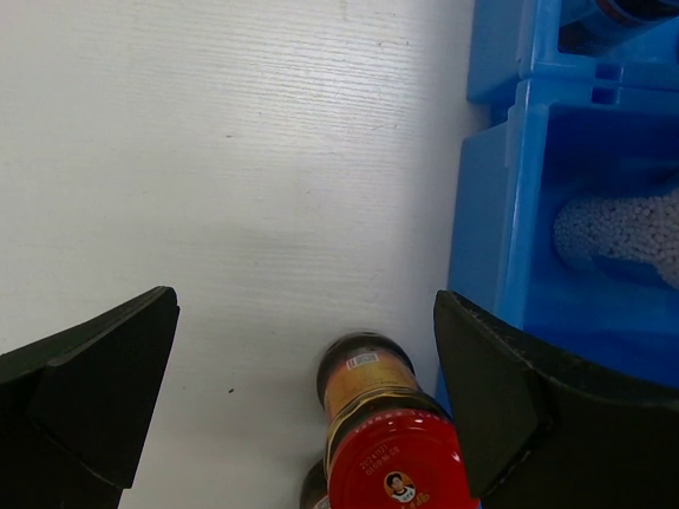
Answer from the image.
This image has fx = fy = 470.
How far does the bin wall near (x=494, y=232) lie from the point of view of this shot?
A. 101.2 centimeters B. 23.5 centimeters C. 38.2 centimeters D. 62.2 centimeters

B.

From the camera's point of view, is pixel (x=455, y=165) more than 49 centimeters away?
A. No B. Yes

A.

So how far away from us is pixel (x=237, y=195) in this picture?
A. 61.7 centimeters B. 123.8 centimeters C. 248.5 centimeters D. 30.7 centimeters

D.

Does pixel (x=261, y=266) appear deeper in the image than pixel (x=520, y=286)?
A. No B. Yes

B.

